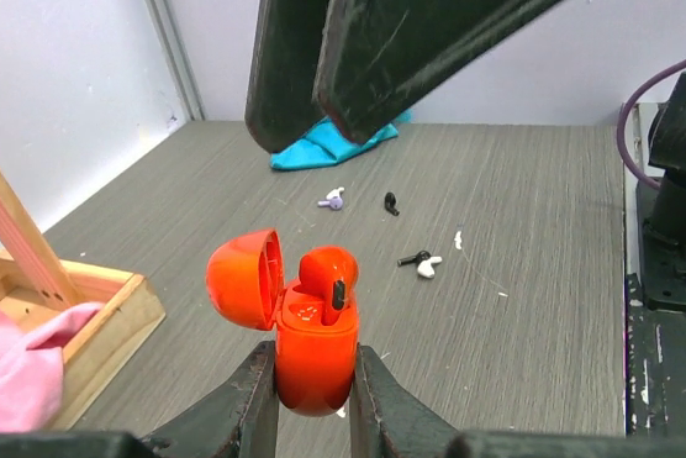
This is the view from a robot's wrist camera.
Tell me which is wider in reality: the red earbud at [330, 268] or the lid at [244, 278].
The lid.
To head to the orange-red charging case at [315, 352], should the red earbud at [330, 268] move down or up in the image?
Down.
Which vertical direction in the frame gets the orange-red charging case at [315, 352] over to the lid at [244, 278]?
Up.
